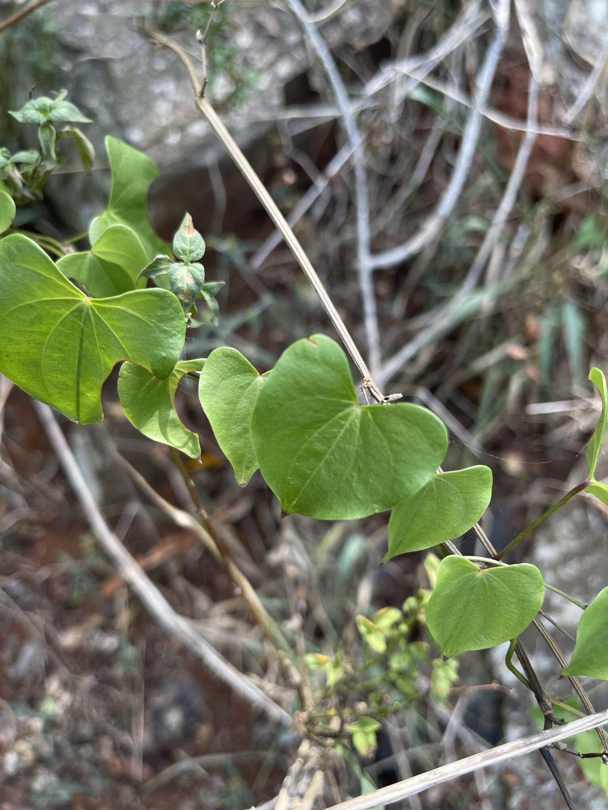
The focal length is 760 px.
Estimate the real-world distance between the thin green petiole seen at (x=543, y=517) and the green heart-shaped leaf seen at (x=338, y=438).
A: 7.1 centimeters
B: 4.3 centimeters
A: 7.1 centimeters
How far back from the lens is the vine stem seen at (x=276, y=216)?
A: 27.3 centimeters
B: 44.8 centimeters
A: 27.3 centimeters
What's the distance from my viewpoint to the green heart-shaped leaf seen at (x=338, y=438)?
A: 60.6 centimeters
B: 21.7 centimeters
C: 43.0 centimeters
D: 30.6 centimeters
B: 21.7 centimeters
